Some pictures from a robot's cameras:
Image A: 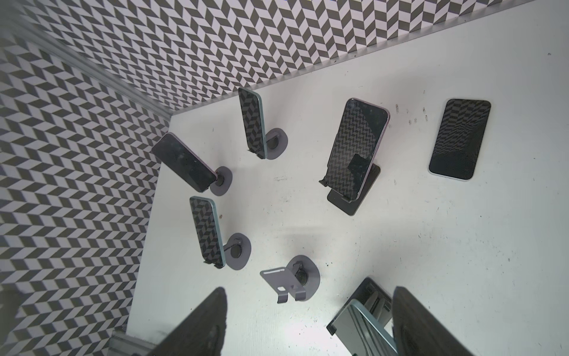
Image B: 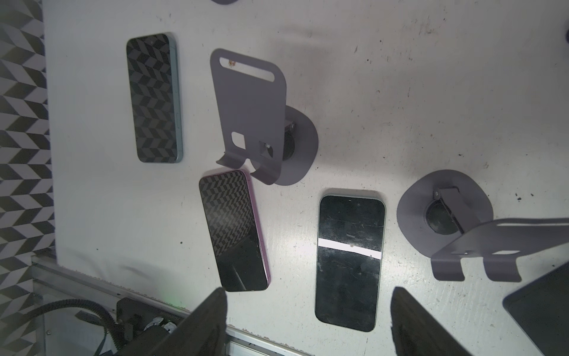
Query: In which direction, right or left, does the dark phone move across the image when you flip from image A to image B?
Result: left
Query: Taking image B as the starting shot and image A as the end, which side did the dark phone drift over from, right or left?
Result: left
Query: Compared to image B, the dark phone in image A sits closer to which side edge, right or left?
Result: right
